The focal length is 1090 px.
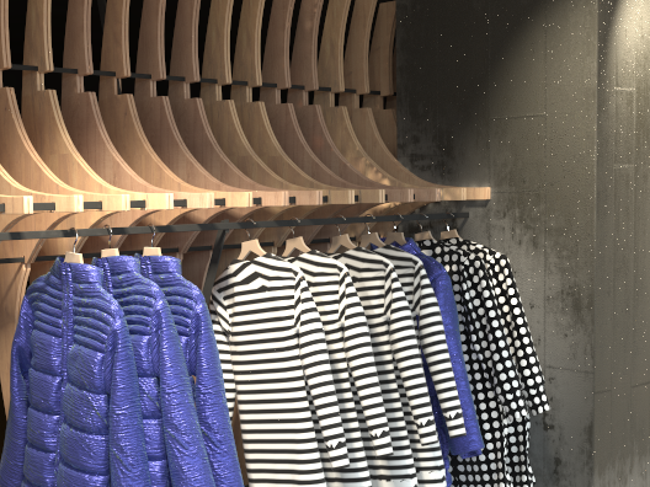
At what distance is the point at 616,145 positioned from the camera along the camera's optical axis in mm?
4799

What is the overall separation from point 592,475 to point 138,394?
7.32 ft

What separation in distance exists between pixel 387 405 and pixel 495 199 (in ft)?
4.00

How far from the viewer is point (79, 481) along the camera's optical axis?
3525mm

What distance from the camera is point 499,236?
16.6 ft

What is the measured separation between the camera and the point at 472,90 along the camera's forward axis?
5130 millimetres

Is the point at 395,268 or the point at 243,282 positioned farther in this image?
the point at 395,268

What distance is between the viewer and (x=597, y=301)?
15.5 ft

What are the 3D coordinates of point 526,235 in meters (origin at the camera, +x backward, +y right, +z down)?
(-4.95, 0.91, -0.03)

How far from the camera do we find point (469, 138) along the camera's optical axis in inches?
203

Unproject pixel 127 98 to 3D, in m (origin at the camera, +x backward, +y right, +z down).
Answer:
(-4.51, -0.82, -0.60)

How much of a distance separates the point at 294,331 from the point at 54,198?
39.8 inches

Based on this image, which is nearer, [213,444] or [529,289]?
[213,444]

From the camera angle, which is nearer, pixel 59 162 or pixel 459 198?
pixel 59 162

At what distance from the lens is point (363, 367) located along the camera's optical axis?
13.4ft

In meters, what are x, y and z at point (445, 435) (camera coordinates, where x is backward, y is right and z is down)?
(-4.66, 0.51, 0.83)

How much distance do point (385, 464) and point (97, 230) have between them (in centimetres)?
154

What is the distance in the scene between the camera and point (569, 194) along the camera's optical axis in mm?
4786

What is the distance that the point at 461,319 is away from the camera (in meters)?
4.75

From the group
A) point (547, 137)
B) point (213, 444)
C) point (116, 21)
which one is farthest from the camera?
point (547, 137)

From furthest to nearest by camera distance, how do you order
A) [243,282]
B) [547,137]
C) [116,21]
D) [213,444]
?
[547,137]
[116,21]
[243,282]
[213,444]

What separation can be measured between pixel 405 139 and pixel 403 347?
4.84 feet

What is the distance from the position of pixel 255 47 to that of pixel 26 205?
1.93 metres
